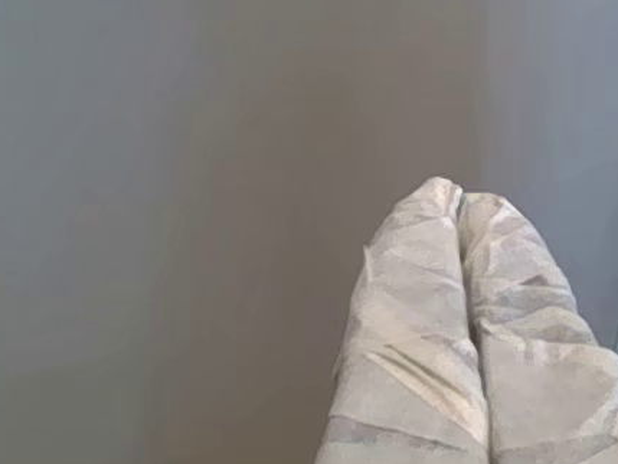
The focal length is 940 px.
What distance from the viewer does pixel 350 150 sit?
41.5 centimetres

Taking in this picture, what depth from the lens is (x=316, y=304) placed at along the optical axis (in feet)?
1.518

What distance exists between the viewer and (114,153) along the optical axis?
1.130 ft

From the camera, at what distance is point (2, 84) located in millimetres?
306

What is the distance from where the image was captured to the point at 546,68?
0.463 meters

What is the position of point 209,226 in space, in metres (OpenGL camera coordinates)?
(-0.041, 0.002, -0.392)

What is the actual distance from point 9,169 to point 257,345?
0.548ft

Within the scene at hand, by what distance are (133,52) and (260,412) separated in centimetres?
22.4

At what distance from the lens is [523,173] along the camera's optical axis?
50.2 centimetres

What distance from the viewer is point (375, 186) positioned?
438 mm

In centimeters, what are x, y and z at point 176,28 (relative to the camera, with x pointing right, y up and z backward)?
(-4.5, 7.0, -33.0)

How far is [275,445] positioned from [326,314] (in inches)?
3.48

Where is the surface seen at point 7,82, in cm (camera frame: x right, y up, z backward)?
(-9.5, 4.7, -30.6)

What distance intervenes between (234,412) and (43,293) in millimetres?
144

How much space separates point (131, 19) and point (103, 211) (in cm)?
7.5

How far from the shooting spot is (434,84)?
423 mm

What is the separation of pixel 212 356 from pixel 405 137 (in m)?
0.135

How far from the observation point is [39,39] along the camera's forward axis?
0.305 metres
